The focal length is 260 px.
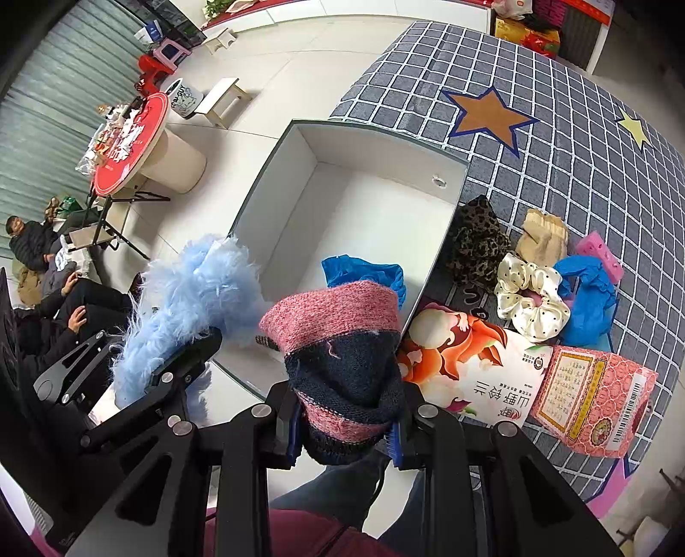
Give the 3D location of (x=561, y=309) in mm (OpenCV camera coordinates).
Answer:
(205, 16, 188)

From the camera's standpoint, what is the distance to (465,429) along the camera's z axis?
2.80 inches

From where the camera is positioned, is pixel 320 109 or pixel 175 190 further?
pixel 175 190

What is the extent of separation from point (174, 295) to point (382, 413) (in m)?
0.121

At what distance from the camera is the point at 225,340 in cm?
15.4

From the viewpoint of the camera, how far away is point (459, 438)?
6.3cm

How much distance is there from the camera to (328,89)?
40.62 inches

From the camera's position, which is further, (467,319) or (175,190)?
(175,190)

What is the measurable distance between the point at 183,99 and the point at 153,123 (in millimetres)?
690

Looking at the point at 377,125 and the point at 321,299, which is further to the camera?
the point at 377,125

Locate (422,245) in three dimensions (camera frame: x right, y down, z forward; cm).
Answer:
(9.1, -5.5, 29.7)

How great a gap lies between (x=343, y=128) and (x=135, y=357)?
27.5cm

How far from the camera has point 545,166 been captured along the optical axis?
0.847ft

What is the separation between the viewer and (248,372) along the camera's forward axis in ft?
0.859

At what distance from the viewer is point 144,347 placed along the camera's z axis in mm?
112

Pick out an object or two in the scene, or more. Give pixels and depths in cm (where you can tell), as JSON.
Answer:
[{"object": "cream dotted scrunchie", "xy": [533, 300], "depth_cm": 21.6}, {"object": "leopard-print fabric", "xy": [478, 244], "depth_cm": 24.8}, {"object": "white open box", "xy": [274, 180], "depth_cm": 27.9}, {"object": "grey checked bed", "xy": [578, 129]}]

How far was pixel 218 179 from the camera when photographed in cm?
114.3

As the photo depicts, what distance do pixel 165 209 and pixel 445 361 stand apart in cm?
165.0
